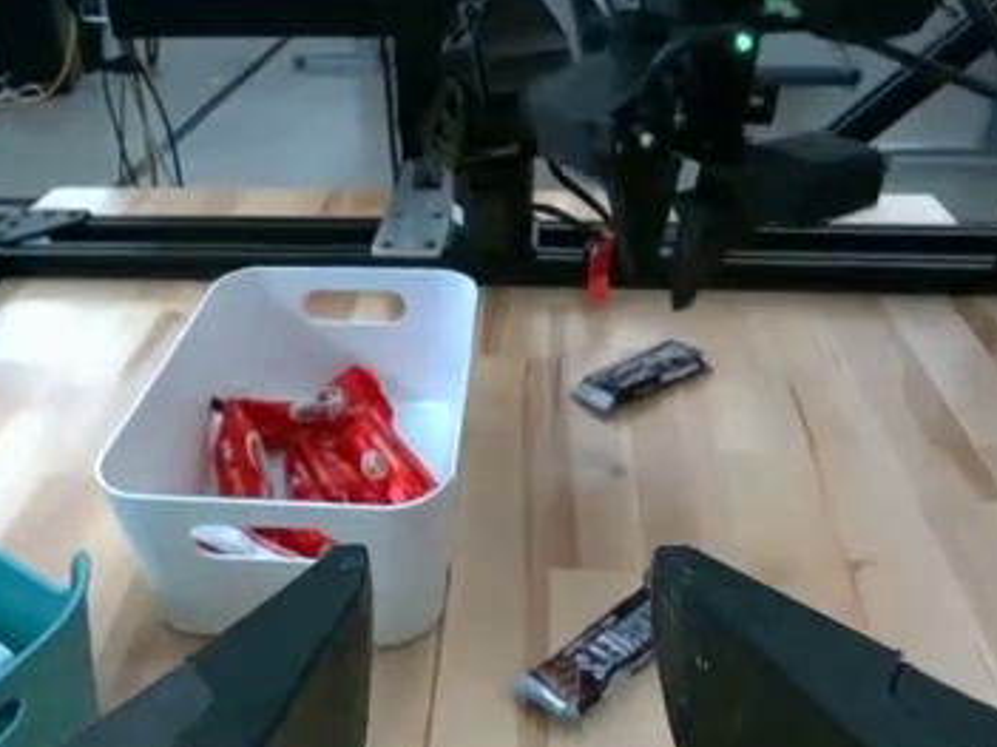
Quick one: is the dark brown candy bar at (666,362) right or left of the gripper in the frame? right
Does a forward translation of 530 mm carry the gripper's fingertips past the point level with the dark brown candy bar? yes
